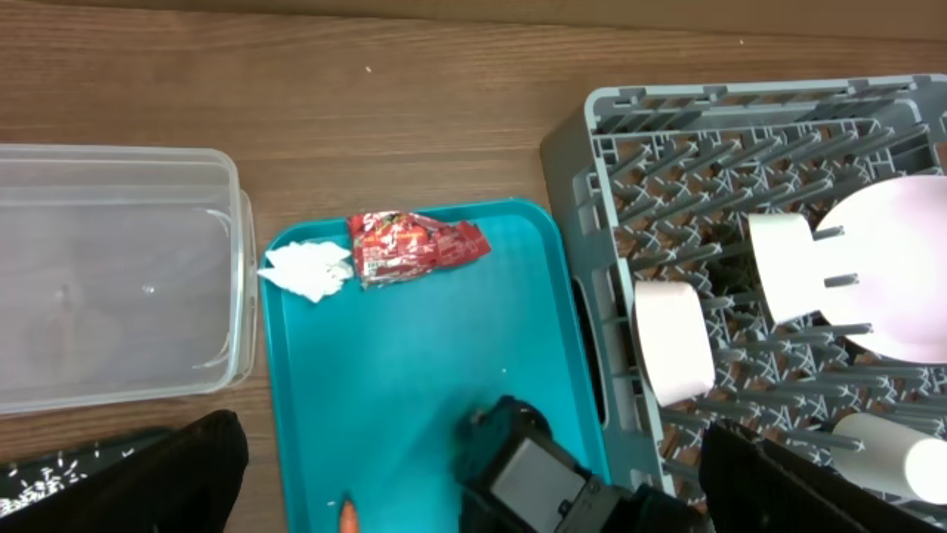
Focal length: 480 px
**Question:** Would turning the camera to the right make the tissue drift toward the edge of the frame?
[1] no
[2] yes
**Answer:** 2

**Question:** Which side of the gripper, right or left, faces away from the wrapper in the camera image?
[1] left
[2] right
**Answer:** 2

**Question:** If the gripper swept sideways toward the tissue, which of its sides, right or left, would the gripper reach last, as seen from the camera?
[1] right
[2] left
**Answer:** 2

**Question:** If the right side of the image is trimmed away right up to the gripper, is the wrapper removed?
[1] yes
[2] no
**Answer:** 2

